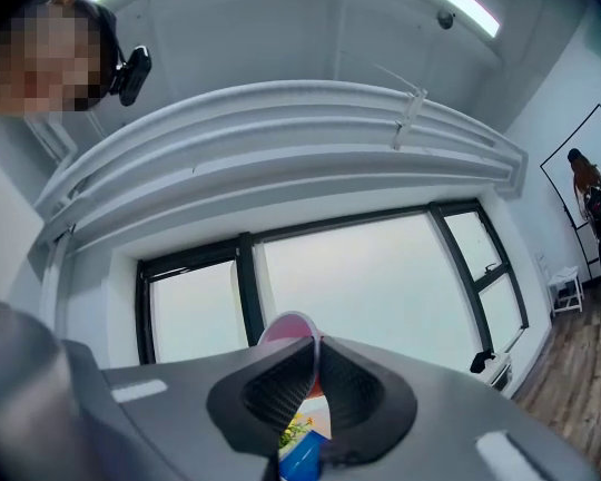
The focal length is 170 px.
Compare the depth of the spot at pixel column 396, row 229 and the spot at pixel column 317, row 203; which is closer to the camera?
the spot at pixel column 317, row 203
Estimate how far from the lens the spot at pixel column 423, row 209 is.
approx. 134.2 cm
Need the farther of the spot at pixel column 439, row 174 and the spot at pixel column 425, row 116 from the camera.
the spot at pixel column 439, row 174
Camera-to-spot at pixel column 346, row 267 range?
approx. 115.8 cm
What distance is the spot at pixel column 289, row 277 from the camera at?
approx. 113.7 cm
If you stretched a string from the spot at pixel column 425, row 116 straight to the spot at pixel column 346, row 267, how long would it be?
approx. 115.6 cm
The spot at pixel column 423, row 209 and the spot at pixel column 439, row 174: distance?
approx. 36.1 cm
